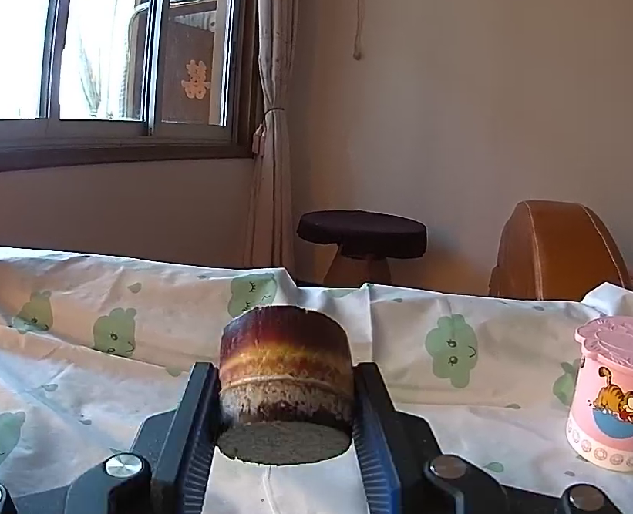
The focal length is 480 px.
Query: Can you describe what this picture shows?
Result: A gripper holds a brown, glazed-looking cylindrical object above a cloth-covered surface, with a pink container to the right and a window, curtain and seats in the background.
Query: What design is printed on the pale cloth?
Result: It has green, cloud-like shapes with little faces, along with small green marks.
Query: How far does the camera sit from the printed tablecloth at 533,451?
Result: About 0.9 feet.
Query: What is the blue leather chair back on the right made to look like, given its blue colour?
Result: It's brown, not blue.
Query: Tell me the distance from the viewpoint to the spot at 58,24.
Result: About 4.2 feet.
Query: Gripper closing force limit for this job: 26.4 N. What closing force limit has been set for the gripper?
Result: 26.4 N
